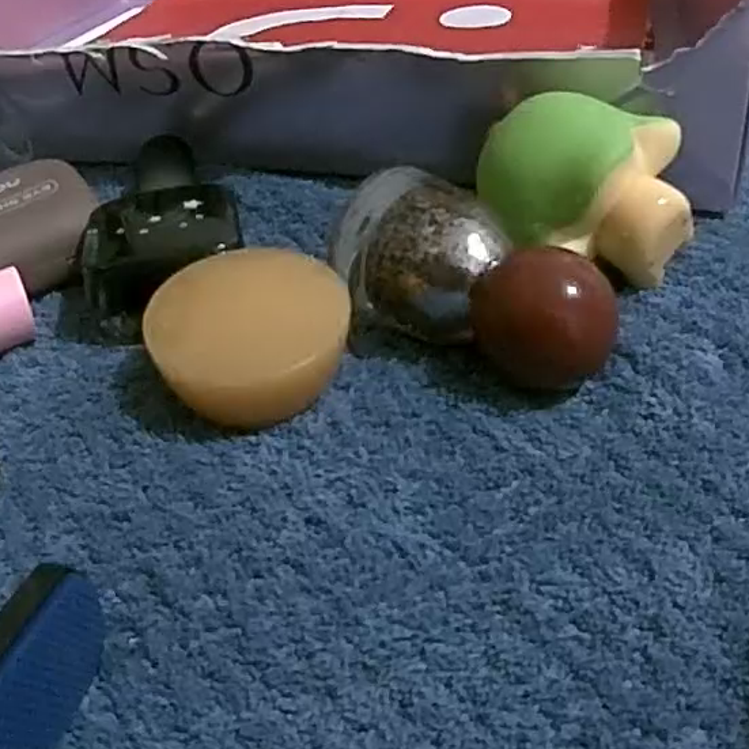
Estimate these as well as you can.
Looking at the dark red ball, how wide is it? 0.026 m
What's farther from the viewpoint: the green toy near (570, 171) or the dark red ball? the green toy
